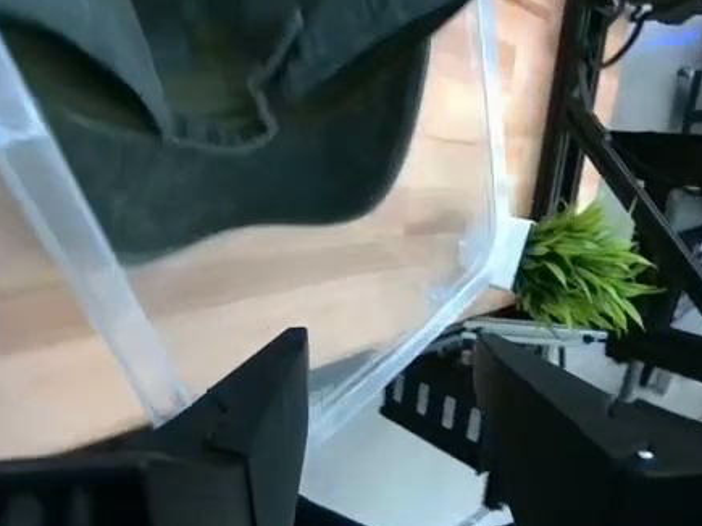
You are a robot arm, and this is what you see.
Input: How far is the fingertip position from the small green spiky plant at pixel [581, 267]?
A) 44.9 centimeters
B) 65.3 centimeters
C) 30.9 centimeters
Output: A
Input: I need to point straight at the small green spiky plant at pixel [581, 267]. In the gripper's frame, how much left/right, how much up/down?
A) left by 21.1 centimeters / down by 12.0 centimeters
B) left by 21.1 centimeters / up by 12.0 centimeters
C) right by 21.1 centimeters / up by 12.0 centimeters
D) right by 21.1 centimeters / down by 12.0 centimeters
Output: D
